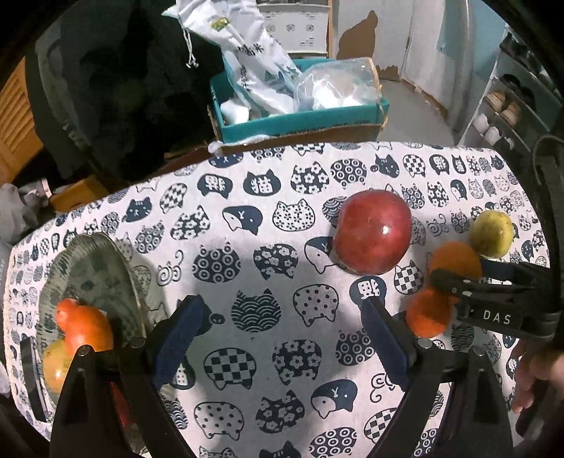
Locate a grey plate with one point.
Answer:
(88, 271)

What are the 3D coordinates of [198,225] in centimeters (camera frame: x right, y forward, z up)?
(-7.5, 19.0, 1.1)

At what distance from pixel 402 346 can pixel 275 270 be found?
129mm

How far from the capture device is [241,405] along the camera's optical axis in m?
0.122

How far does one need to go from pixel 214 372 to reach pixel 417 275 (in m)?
0.209

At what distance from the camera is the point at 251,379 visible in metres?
0.135

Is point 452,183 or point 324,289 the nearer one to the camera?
point 324,289

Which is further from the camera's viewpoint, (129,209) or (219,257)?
(129,209)

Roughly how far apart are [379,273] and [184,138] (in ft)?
2.101

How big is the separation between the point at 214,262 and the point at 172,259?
1.66 inches

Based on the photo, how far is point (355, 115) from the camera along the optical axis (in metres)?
0.351

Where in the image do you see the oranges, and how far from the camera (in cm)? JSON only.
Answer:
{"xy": [454, 259], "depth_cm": 14.8}

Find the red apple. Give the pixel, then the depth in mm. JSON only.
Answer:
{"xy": [372, 235], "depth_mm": 143}

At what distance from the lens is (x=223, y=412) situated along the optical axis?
0.119m

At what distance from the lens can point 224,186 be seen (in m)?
0.217

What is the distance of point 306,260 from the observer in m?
0.192

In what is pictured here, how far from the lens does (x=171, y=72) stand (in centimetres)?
31.2

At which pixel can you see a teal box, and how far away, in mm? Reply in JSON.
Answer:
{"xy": [300, 116], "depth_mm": 328}

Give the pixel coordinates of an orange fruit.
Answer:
[84,325]

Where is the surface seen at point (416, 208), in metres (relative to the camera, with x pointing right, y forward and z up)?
(0.162, 0.219, 0.035)

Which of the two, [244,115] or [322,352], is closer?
[322,352]

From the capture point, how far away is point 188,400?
124 mm

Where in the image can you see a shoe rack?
(521, 105)
